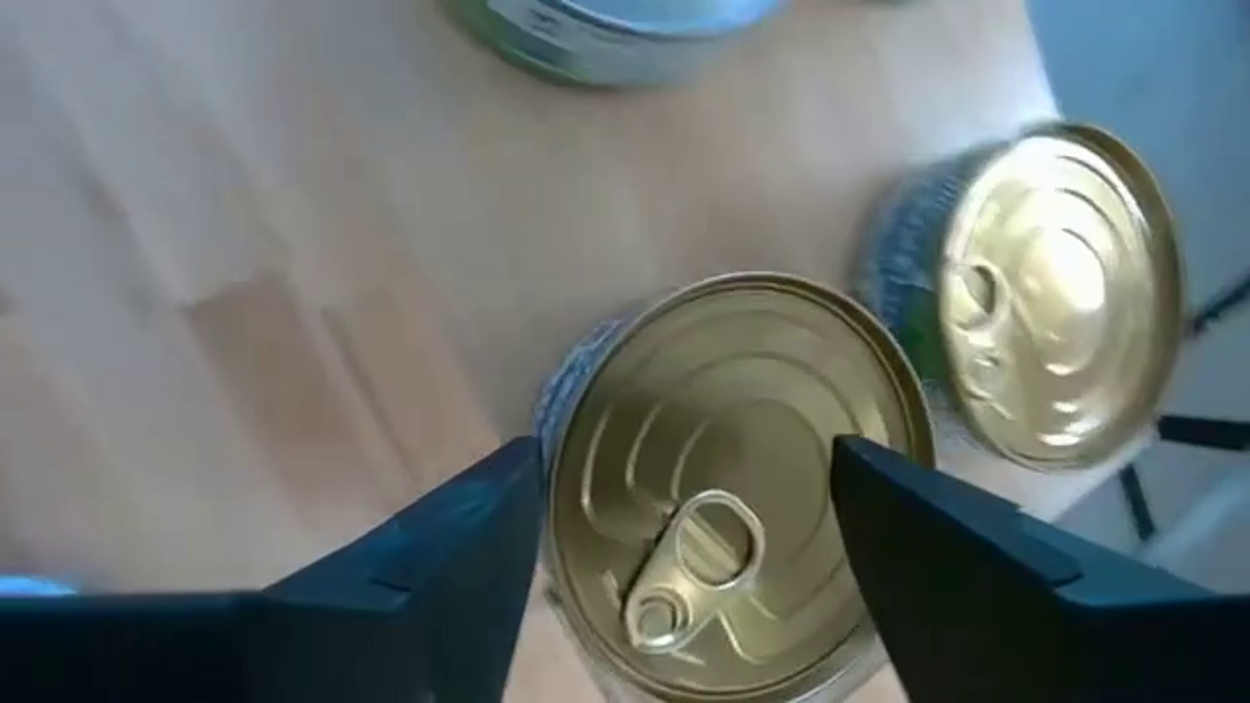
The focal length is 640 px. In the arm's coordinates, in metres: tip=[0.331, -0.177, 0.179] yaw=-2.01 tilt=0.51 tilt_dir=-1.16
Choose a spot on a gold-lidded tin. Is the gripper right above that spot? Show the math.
Gold-lidded tin: at (733, 491)
Where the gripper would land: (621, 435)
Offset right in the image ≈ 0.029 m
Offset up in the image ≈ -0.015 m
Image right, in the arm's axes = (cos(yaw), sin(yaw)) = (cos(-2.01), sin(-2.01)) = (-0.425, -0.905)
Image up, in the arm's axes = (-sin(yaw), cos(yaw)) = (0.905, -0.425)
Move = offset right × image right + offset up × image up = 0.029 × (-0.425, -0.905) + (-0.015) × (0.905, -0.425) = (-0.026, -0.020) m
New position = tip + move = (0.331, -0.177) + (-0.026, -0.020) = (0.305, -0.197) m
Length of the move = √((-0.026)² + (-0.020)²) = 0.033 m
Lined up (within 0.02 m)? 0.033 ≥ 0.02, so no
